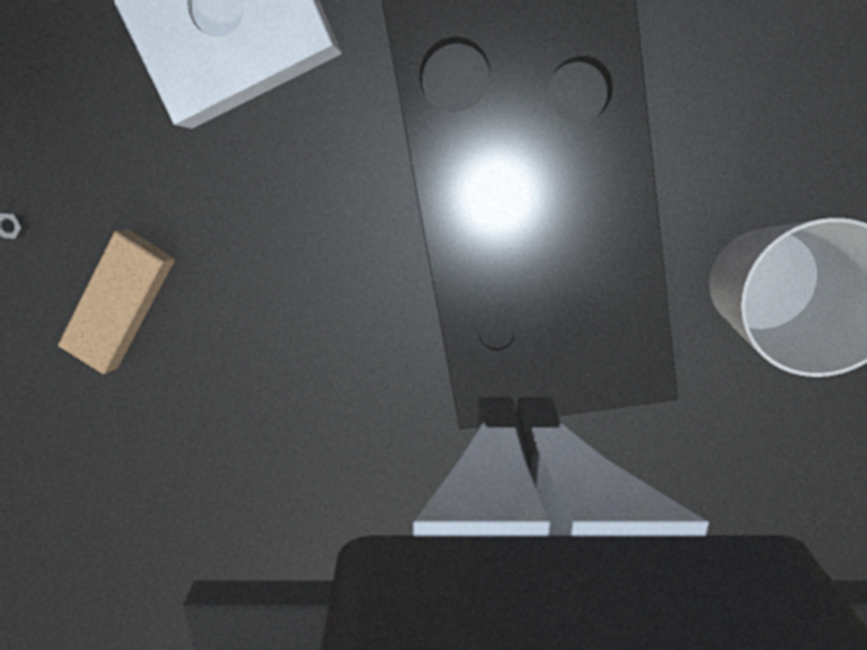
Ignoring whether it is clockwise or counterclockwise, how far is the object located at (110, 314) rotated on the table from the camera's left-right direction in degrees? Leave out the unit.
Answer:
57
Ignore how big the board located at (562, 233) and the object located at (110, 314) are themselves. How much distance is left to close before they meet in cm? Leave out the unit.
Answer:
10.4
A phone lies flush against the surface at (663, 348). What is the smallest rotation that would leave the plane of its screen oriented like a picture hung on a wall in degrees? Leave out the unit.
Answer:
90
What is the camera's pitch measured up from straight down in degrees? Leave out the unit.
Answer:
13
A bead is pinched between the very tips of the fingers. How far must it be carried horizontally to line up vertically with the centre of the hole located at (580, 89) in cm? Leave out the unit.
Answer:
9.8
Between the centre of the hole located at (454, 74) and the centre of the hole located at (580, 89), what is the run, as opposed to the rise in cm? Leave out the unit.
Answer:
4.5
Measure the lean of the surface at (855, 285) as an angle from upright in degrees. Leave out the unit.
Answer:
7
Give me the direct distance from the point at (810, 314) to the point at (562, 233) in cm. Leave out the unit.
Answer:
9.7
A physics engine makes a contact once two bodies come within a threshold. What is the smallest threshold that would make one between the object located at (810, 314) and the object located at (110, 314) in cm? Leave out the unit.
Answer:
21.0
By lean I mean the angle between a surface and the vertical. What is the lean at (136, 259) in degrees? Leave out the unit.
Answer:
90
